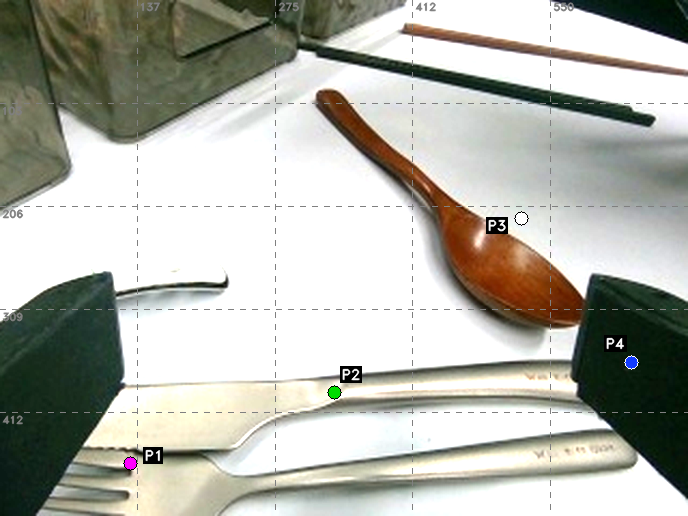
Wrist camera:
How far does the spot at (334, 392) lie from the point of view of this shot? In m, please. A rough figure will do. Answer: 0.15 m
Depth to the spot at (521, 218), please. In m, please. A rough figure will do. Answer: 0.24 m
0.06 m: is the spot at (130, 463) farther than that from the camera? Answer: Yes
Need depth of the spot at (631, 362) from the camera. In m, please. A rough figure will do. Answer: 0.07 m
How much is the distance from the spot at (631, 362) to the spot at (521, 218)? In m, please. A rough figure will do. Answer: 0.17 m
